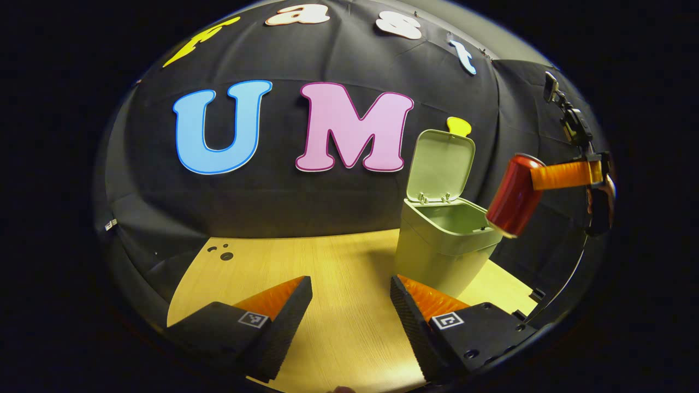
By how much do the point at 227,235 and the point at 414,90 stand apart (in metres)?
0.913

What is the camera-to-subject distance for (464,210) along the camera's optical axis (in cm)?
41.6

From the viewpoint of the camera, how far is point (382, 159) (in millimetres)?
538

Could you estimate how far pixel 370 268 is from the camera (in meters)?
0.518

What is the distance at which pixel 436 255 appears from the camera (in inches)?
10.70

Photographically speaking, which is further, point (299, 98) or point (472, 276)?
point (299, 98)

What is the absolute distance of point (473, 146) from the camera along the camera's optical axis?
1.199 feet

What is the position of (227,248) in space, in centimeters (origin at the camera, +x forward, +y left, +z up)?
(52.2, 47.1, -20.4)

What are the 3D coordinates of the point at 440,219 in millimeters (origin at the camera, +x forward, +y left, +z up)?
(459, -260, -60)

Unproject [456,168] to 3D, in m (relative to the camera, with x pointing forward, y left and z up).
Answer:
(0.397, -0.280, 0.100)

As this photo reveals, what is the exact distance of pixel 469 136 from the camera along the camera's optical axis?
0.584 meters

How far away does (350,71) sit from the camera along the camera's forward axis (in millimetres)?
381

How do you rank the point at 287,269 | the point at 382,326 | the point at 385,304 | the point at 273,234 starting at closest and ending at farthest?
the point at 382,326, the point at 385,304, the point at 287,269, the point at 273,234

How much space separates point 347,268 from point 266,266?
0.868 ft

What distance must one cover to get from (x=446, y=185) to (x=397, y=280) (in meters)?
0.377

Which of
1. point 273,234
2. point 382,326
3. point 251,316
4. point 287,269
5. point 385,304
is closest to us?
point 251,316

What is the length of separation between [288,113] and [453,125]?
592mm

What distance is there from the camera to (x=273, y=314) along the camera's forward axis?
0.077 m

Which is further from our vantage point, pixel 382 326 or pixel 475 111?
pixel 475 111

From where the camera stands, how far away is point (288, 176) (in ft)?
1.612

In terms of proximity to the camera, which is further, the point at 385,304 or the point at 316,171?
the point at 316,171

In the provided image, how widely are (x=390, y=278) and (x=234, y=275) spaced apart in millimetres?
487

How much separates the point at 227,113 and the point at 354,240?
661mm
